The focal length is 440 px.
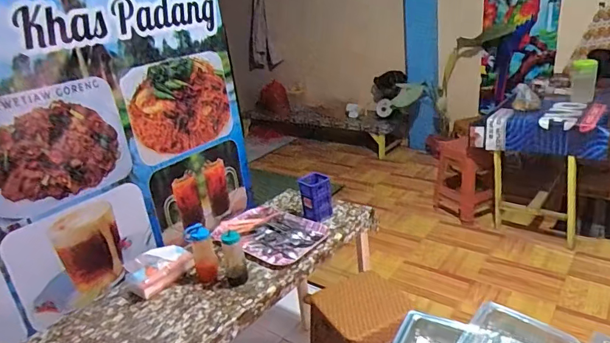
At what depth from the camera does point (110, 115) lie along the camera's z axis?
183.4 cm

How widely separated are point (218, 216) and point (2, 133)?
107.2 centimetres

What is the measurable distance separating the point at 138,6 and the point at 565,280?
8.412ft

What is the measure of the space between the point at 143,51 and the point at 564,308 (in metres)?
2.388

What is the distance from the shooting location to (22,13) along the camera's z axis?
1.564 meters

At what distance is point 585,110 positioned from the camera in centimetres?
249.6

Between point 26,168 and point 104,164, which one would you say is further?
point 104,164

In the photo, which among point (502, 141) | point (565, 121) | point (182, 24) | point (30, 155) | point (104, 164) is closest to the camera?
point (30, 155)

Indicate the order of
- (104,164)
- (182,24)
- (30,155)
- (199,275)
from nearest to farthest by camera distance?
(199,275), (30,155), (104,164), (182,24)

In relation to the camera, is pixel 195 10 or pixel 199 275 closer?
pixel 199 275

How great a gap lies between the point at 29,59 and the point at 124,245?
824 mm

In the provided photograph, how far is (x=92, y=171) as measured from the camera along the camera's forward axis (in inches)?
70.56

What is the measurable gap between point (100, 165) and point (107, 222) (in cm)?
23.7

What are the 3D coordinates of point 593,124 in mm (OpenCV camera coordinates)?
(1577, -254, 2396)

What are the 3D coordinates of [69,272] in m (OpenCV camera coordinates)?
(-0.912, 0.393, 1.701)

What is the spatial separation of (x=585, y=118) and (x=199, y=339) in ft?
7.735

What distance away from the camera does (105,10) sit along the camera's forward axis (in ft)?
5.862

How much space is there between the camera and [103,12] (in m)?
1.782

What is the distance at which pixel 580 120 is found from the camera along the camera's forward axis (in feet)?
7.959

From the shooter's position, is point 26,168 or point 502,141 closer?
point 26,168

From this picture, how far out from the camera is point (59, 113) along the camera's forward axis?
1669 millimetres

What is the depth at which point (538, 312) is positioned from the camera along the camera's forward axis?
2.213 m

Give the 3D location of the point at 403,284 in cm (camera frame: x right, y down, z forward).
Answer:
(56.3, 64.7, 250.0)
